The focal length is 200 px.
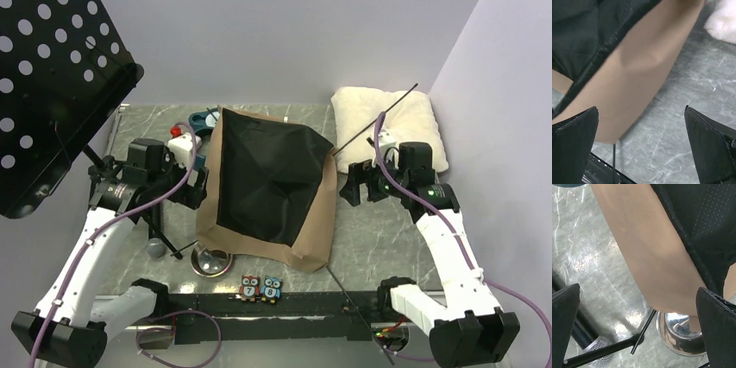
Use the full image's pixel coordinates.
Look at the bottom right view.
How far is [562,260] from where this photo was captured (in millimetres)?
359

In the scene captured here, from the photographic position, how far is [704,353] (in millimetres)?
343

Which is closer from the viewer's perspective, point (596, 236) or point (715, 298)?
point (715, 298)

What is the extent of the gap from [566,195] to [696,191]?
0.735 feet

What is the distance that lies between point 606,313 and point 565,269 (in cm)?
11.0

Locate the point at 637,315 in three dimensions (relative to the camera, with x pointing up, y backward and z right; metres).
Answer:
(-0.071, -0.369, -0.012)

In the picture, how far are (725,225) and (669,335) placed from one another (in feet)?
0.675

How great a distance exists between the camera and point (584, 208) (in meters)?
0.349

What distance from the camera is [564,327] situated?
12.3 cm

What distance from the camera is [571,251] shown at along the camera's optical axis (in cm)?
35.7

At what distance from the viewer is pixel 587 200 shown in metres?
0.347

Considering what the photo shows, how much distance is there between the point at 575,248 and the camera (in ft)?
1.169

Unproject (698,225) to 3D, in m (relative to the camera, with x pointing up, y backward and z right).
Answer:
(0.072, -0.282, 0.078)

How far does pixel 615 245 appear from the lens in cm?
35.5

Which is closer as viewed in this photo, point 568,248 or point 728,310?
point 728,310

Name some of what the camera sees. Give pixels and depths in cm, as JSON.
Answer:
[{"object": "microphone", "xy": [587, 335], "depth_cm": 33.7}]

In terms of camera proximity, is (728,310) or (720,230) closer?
(728,310)

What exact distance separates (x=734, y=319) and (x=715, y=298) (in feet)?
0.089
